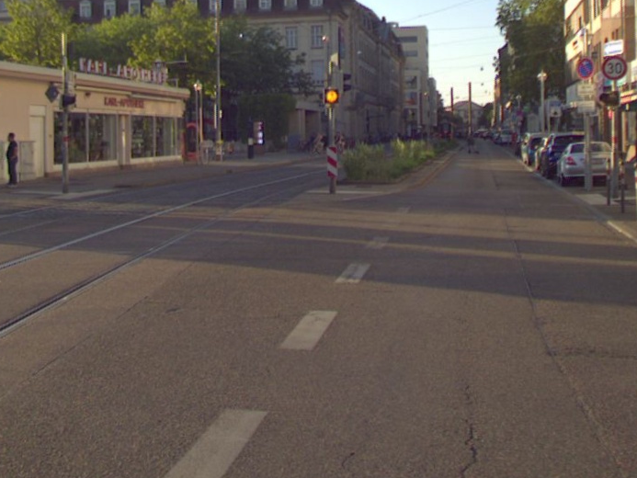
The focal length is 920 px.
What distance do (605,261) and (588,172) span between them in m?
15.4

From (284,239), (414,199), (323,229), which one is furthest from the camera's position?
(414,199)

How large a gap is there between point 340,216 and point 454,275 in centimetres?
874

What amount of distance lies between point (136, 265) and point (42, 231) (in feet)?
17.2

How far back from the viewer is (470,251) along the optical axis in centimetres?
1315

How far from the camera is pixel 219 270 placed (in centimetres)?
1075

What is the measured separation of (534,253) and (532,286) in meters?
2.89

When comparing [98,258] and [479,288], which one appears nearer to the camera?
[479,288]

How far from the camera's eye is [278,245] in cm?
1334

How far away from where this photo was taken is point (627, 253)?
42.6 feet

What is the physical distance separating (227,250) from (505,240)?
448 centimetres

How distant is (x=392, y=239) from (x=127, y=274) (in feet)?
17.5

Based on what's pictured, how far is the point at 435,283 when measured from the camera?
32.9 feet

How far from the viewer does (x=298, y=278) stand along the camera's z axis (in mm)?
10233

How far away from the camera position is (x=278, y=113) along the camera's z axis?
7902cm

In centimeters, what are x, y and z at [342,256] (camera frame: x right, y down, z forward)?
(29, 20, 1233)

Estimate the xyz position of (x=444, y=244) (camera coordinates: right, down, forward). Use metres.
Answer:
(1.82, 0.07, 13.79)

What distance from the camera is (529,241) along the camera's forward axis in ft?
48.0

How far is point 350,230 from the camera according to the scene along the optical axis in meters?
16.1

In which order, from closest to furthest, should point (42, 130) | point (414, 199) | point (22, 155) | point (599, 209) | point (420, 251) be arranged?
point (420, 251), point (599, 209), point (414, 199), point (22, 155), point (42, 130)

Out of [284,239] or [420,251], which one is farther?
[284,239]

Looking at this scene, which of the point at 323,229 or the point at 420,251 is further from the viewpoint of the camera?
the point at 323,229

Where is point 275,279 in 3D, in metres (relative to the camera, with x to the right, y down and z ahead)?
(-0.49, 0.42, 10.10)
